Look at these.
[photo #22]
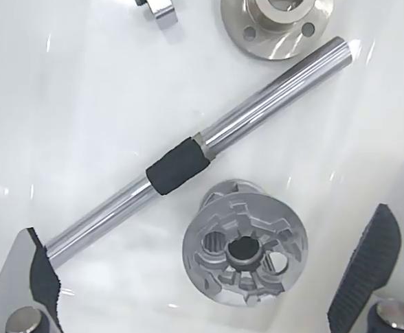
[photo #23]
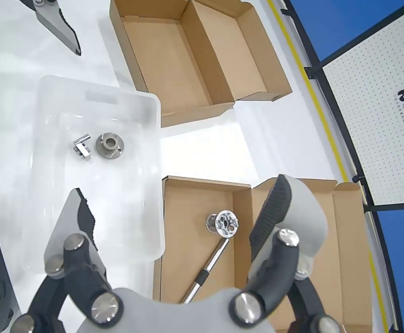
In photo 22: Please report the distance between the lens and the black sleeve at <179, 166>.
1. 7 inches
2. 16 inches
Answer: 1.
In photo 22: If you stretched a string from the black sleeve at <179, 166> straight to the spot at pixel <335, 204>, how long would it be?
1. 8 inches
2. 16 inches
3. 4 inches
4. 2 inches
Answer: 3.
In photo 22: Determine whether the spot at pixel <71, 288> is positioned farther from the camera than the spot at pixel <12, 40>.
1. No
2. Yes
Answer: 2.
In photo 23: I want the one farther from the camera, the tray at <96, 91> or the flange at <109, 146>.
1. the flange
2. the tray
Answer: 1.
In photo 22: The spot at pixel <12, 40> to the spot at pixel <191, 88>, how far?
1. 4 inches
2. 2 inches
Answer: 1.
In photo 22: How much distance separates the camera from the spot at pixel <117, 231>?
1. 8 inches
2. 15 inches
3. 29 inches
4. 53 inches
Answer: 1.
